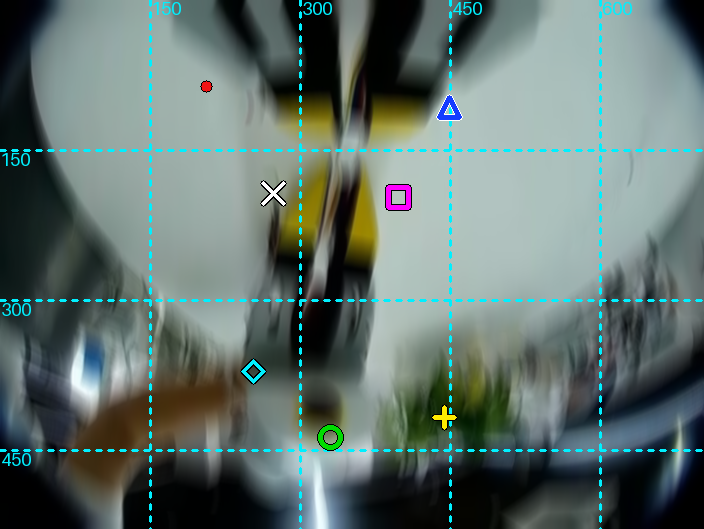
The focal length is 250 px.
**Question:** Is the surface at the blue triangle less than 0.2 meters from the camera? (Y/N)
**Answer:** Y

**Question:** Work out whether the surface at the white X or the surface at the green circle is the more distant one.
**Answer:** The surface at the white X

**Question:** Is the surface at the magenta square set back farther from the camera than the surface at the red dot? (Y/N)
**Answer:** Y

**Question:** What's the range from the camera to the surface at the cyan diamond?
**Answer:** 0.138 meters

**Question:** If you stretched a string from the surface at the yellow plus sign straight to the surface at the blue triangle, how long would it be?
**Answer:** 0.561 meters

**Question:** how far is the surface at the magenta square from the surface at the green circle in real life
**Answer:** 0.156 meters

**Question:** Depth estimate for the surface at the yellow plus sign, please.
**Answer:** 0.442 meters

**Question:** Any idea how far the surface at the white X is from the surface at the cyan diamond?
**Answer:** 0.116 meters

